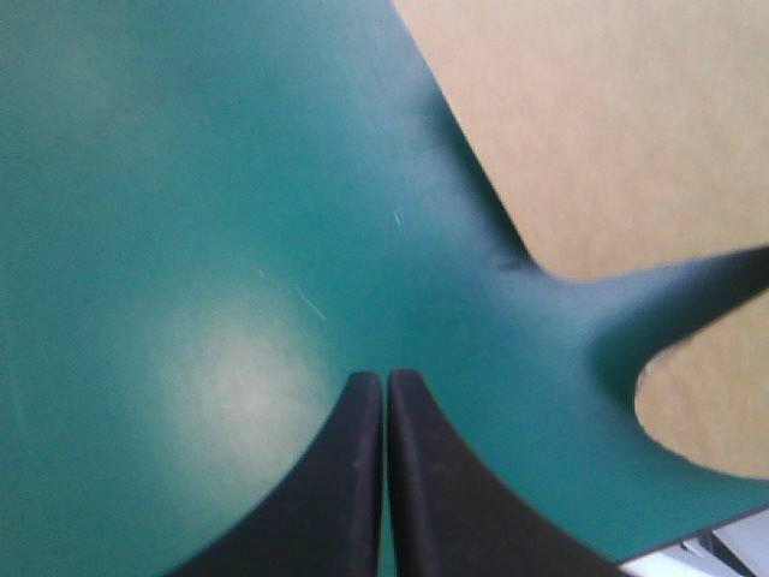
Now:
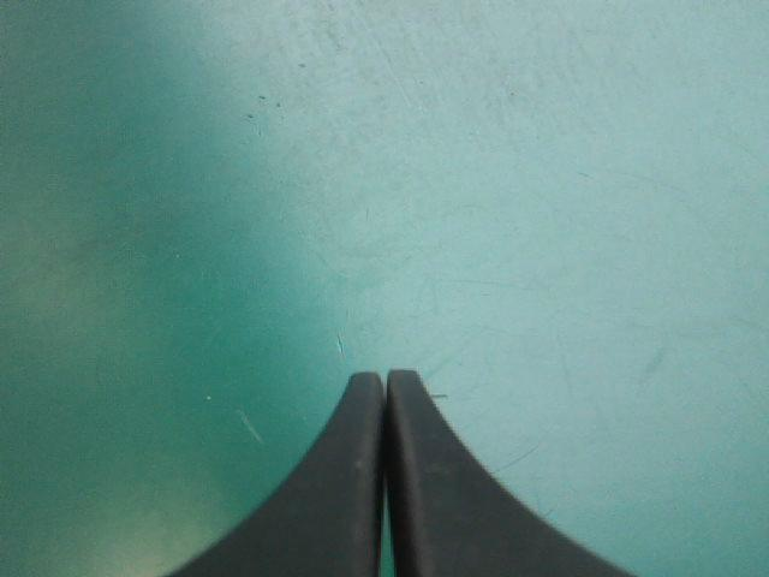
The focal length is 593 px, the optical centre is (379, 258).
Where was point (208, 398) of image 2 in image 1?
[264, 273]
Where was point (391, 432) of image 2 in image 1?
on the gripper
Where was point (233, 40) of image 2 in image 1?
out of view
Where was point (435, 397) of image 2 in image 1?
[506, 270]
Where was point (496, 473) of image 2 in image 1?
[571, 347]
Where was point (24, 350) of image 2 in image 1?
[69, 224]
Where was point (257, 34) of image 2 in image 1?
out of view
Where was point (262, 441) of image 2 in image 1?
[324, 316]
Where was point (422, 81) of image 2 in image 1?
out of view
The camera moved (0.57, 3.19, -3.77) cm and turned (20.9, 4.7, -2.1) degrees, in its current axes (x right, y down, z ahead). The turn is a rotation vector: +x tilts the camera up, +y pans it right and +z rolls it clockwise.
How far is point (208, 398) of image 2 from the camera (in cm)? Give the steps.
Same point in image 1: (264, 273)
Lens distortion: small
Corrected for the turn = (264, 273) rotated by (-20.9, -4.7, 2.1) degrees = (196, 499)
Disparity in y = 499 - 398 = 101 px
Pixels from centre = 499 - 258 = 241 px
Depth = (focal length * move down - pixels from centre * move ahead) / disparity = (593 * 3.19 - 241 * (-3.77)) / 101 = (1891.67 - (-908.57)) / 101 = 2800.24 / 101 = 27.7 cm
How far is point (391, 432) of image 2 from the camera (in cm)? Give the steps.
Same point in image 1: it moves with the camera, so can't triangulate
Depth by eye ~ 9.6 cm
